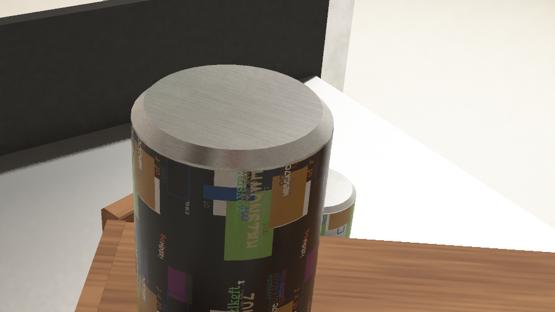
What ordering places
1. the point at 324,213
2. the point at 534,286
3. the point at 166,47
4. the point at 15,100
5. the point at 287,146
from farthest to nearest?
the point at 166,47 > the point at 15,100 > the point at 324,213 > the point at 534,286 > the point at 287,146

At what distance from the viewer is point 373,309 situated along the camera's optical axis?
346 millimetres

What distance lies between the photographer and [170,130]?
9.01 inches

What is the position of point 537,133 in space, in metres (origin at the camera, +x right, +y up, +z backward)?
(0.828, 0.072, -2.418)

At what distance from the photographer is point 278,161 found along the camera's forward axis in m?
0.224

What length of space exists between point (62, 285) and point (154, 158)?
52.3 cm

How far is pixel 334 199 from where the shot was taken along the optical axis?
67.0 cm

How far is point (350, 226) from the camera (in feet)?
2.279

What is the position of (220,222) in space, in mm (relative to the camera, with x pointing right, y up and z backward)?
(-17, -20, -231)

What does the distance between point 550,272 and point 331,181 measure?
12.96 inches

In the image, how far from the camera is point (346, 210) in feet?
2.194

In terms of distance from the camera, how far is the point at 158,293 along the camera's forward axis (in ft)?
0.842

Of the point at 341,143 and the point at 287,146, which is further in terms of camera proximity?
the point at 341,143

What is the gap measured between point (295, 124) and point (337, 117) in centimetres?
79.4

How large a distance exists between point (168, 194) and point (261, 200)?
29mm

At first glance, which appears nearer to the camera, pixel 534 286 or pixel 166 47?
pixel 534 286

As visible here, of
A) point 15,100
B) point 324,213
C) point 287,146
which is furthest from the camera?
point 15,100

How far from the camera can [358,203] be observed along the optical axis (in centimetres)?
85.9

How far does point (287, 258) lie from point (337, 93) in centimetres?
85.3

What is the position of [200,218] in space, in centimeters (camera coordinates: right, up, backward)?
(-2.3, -1.9, -23.1)

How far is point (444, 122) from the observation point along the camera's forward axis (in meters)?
2.434

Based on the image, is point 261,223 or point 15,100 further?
point 15,100

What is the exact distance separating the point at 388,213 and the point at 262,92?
24.11 inches
